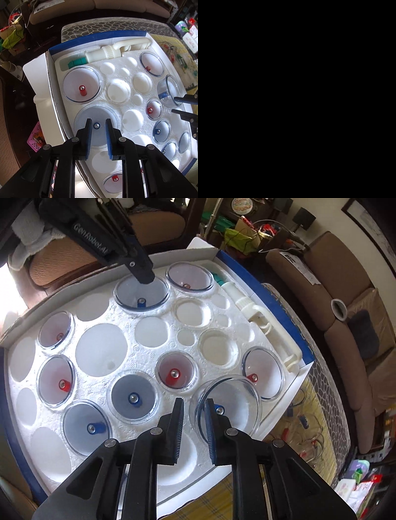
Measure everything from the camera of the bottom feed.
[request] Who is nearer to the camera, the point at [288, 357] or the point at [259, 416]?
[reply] the point at [259, 416]
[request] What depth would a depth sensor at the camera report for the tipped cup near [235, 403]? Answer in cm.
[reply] 16 centimeters
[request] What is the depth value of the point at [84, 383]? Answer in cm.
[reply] 12 centimeters
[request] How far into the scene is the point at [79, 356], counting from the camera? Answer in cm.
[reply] 13 centimeters
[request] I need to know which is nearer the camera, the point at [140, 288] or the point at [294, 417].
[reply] the point at [140, 288]
